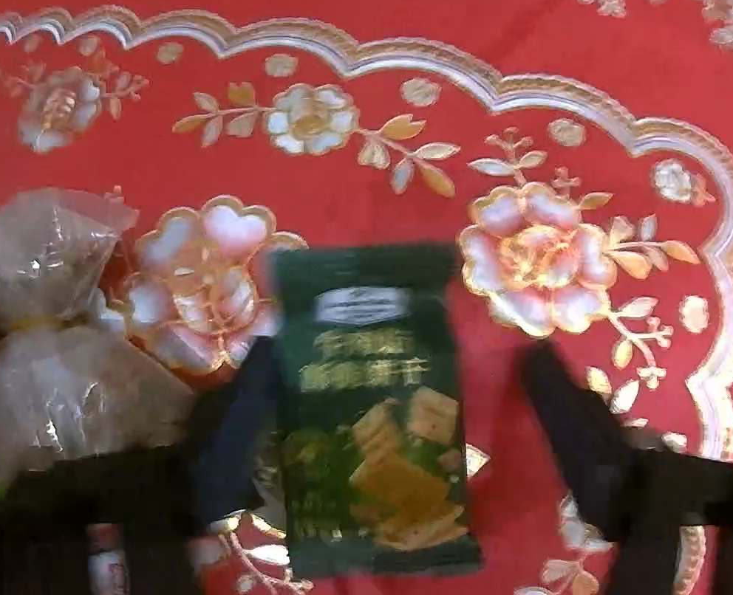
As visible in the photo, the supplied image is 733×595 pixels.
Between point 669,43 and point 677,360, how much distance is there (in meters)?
0.13

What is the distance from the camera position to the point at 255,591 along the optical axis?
0.12m

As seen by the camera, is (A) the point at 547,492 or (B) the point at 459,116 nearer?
(A) the point at 547,492

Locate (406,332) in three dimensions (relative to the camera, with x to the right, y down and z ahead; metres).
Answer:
(0.010, 0.009, 0.113)

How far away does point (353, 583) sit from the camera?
0.383ft

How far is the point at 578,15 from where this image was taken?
0.465ft

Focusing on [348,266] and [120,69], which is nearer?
[348,266]

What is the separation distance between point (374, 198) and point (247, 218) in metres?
0.04

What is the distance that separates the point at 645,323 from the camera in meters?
0.12

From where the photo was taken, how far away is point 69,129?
0.15 meters

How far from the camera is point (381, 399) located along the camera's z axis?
4.23 inches

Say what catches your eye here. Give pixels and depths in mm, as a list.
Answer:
- dark green cracker packet [378, 414]: 106 mm

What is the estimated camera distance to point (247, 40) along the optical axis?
0.15 metres

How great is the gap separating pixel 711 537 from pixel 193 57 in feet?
0.85

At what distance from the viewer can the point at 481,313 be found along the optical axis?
0.416ft

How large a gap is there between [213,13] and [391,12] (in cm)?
7.3

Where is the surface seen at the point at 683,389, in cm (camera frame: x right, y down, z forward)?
(9.8, 3.3, 11.7)
